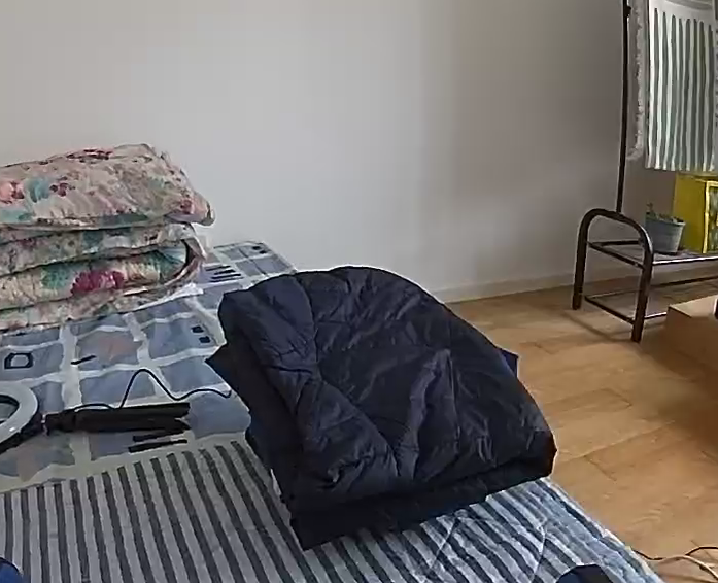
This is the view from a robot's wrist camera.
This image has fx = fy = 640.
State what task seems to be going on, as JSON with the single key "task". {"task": "folding bedding or clothing on a bed"}
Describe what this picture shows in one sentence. A folded dark navy quilted item and a folded floral quilt lie on a bed with patterned covers, in a room with a wooden floor and a dark metal rack.
Seen from the camera, which is farther off, the spot at (691, 322) or the dark navy quilted garment located at (380, 402)? The spot at (691, 322) is the more distant one.
Please tell me the depth of the spot at (379, 252) as seen from the camera. Give it in feet. A rough figure will do. I'd estimate 7 feet.
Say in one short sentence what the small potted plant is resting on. The small potted plant is on the shelf of the dark metal rack.
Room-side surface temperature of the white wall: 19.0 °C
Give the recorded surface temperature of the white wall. 19.0 °C
Check whether the distance from the camera to the folded floral duvet located at (41, 241) is below 8 feet. Answer yes or no. Yes
